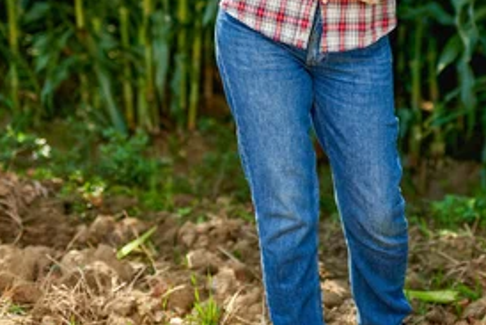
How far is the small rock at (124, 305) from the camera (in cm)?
350.6
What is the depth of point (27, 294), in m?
3.531
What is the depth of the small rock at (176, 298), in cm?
355.3
